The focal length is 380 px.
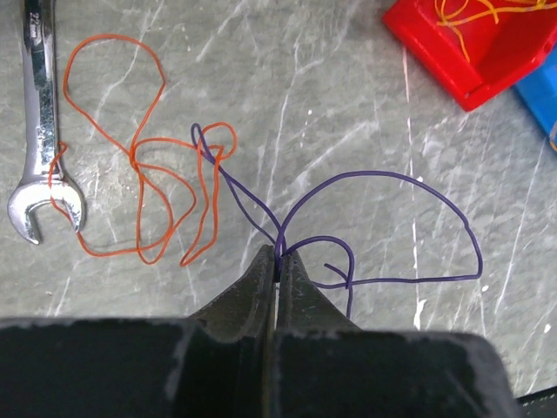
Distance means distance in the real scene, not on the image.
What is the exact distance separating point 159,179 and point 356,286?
0.199 m

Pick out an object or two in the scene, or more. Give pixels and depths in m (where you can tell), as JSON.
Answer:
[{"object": "orange wire", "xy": [144, 174]}, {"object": "purple wire", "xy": [418, 188]}, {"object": "wrench", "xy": [40, 113], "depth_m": 0.275}]

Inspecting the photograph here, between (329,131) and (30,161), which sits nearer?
(30,161)

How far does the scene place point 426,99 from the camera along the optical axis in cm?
36.0

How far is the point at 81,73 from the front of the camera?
286 mm

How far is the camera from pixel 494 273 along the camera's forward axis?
0.391 meters

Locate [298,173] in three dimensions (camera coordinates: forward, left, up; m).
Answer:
(0.331, -0.018, 0.031)

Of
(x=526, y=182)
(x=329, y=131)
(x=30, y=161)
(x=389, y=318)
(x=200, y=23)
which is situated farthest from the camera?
(x=526, y=182)

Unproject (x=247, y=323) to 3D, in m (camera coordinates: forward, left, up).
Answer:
(0.077, 0.006, -0.023)

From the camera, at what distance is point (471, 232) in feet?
1.244

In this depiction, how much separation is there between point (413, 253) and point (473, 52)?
21.1cm

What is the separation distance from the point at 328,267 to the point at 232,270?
0.087 meters

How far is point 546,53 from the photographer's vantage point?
0.981ft

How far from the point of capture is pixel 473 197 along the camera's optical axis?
1.244ft

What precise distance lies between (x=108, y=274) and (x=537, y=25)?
422 millimetres

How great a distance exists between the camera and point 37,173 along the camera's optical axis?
10.86 inches

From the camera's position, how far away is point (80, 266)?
29.3 cm

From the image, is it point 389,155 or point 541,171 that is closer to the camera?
point 389,155
